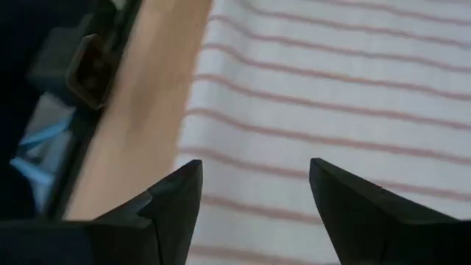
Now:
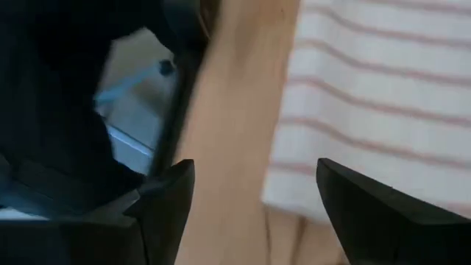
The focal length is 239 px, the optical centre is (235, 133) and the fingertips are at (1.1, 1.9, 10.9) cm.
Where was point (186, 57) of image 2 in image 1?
[81, 126]
